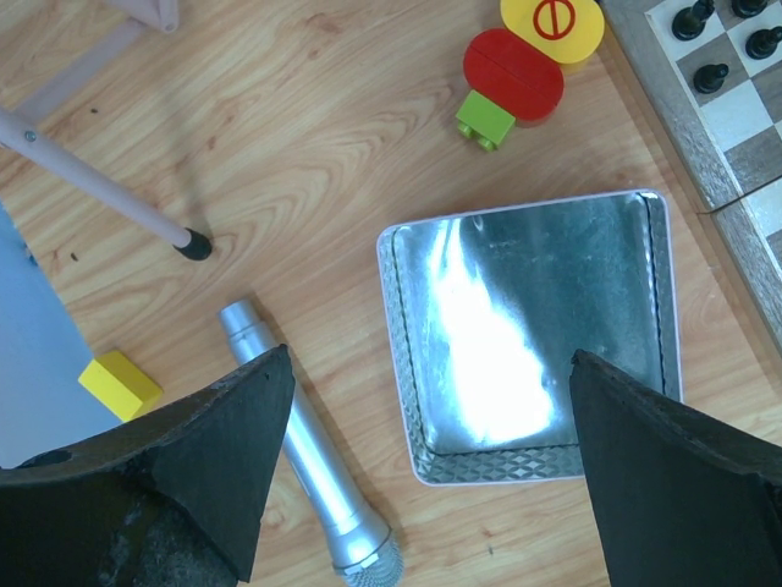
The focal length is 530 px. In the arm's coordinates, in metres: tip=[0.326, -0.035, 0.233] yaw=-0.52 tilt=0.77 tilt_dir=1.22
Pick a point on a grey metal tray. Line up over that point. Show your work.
Grey metal tray: pixel (522, 284)
Going straight down, the gripper lands at: (483, 283)
Gap right in the picture ≈ 0.026 m
Gap up in the picture ≈ 0.000 m
Picture right, in the arm's axes = (cos(yaw), sin(yaw)) = (cos(-0.52), sin(-0.52)) = (0.868, -0.497)
Picture up, in the arm's axes = (-sin(yaw), cos(yaw)) = (0.497, 0.868)
Move = gap right × picture right + gap up × picture up = 0.026 × (0.868, -0.497) + 0.000 × (0.497, 0.868) = (0.023, -0.013) m
Target = tip + move = (0.326, -0.035) + (0.023, -0.013) = (0.349, -0.048) m
Length of the move = √(0.023² + (-0.013)²) = 0.026 m
Lined up already (within 0.02 m)? 0.026 ≥ 0.02, so no
